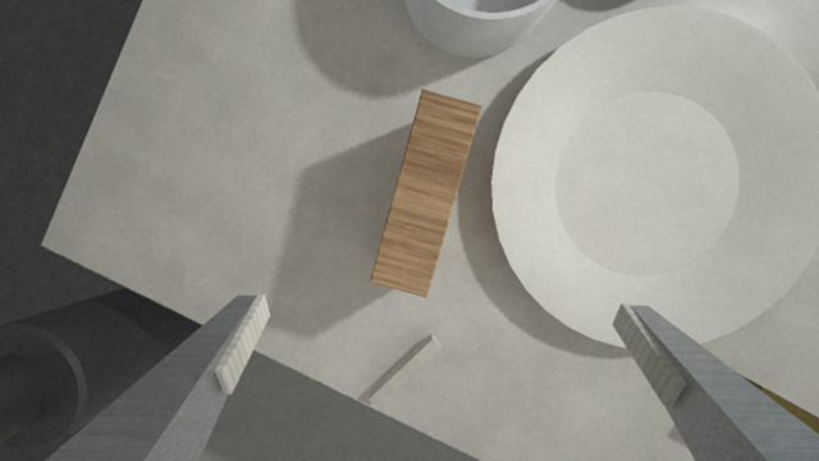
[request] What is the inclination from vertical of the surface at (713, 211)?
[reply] About 90 degrees.
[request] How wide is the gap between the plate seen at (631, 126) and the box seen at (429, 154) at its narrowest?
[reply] About 21 mm.
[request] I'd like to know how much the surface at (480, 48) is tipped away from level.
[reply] About 86 degrees.
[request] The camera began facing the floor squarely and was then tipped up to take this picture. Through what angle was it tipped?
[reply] About 5 degrees.
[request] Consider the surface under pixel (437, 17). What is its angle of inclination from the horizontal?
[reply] About 88 degrees.
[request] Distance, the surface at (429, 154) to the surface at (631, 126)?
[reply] About 153 mm.
